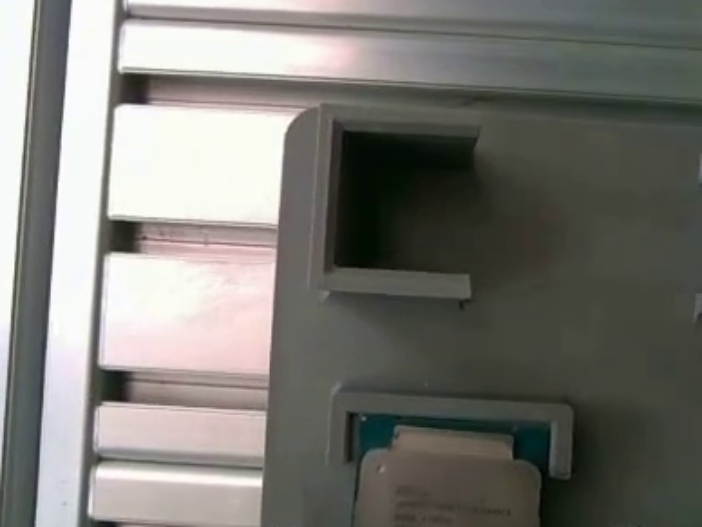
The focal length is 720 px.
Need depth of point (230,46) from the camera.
19.7cm
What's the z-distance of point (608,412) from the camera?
17.7cm
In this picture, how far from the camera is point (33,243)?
20.1cm
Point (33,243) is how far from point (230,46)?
7.5cm
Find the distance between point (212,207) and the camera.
19.6cm
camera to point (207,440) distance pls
19.4cm
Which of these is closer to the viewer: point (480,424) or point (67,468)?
point (480,424)
